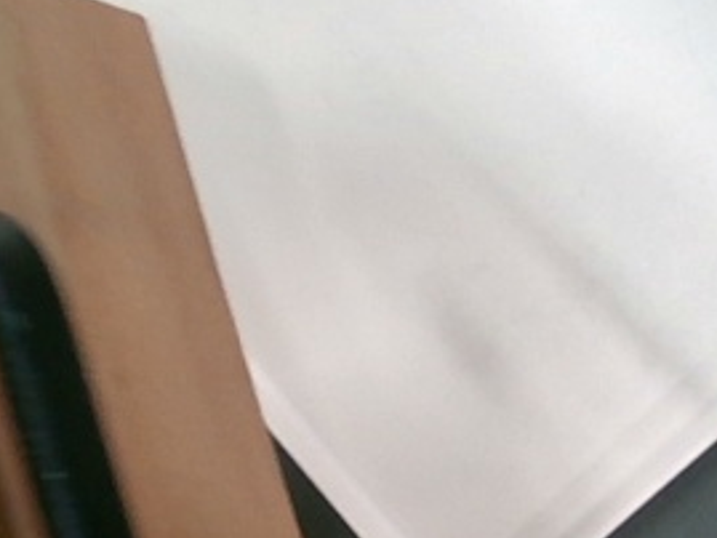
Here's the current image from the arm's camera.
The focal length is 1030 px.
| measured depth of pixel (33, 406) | 15.5 centimetres |
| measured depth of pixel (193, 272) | 25.0 centimetres |
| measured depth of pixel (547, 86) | 37.7 centimetres |
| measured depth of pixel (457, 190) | 39.3 centimetres |
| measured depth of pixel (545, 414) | 37.8 centimetres |
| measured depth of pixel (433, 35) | 39.7 centimetres |
